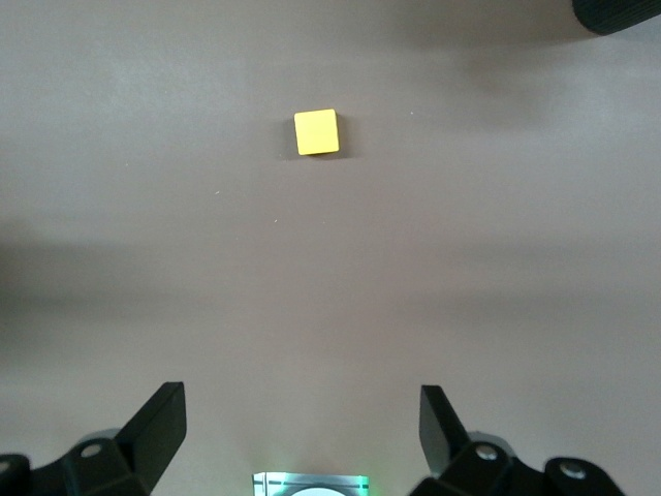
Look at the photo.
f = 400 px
Input: How far back from the lens is the spot at pixel (612, 312), in millimeters?
Output: about 583 mm
Input: At what distance from the camera does the spot at pixel (408, 386) appear, in millimeters?
Output: about 627 mm
Input: Tell me how far into the scene the spot at pixel (256, 112) sits, measured from the camera. Measure in millimeters.
Output: about 528 mm
Input: Please report the distance between the lens and the spot at pixel (285, 344). Measure in millimeters.
Output: about 616 mm
Input: Find the distance between the spot at pixel (612, 312) and the spot at pixel (405, 164). Measure in millimeters.
Output: about 379 mm
